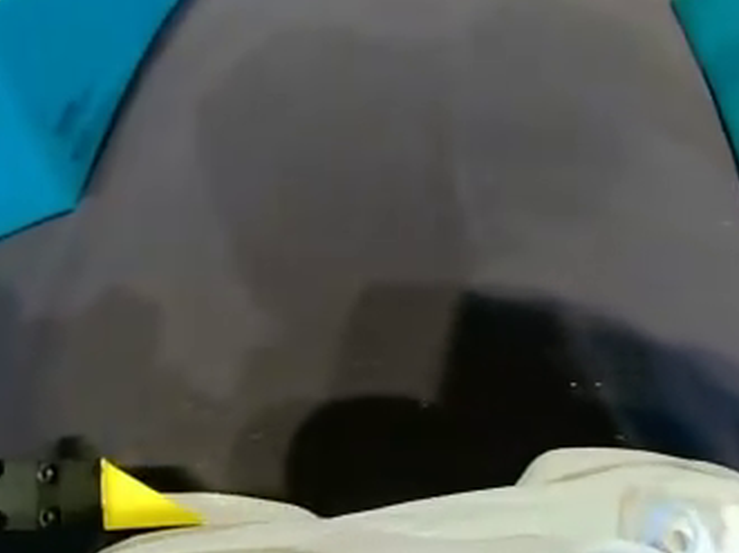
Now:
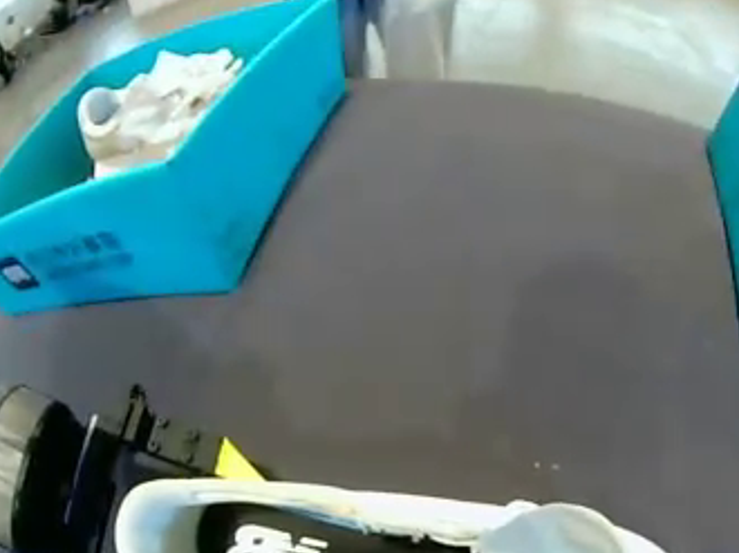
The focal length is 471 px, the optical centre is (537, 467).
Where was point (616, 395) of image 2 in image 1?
[644, 283]
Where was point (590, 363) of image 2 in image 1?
[607, 243]
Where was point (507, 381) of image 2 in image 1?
[510, 273]
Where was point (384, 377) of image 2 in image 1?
[328, 286]
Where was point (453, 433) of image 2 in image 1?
[450, 356]
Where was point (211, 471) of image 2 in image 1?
[95, 522]
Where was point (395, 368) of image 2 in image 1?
[342, 270]
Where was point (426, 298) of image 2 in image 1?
[372, 165]
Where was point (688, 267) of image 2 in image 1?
[685, 130]
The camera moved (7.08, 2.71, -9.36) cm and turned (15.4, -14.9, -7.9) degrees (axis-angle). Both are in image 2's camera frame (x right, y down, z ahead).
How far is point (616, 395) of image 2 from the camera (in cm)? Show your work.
Same point in image 1: (644, 283)
Lens distortion: too large to triangulate
Depth ~ 31.8 cm
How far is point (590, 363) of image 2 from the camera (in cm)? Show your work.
Same point in image 1: (607, 243)
Lens distortion: too large to triangulate
Depth ~ 32.1 cm
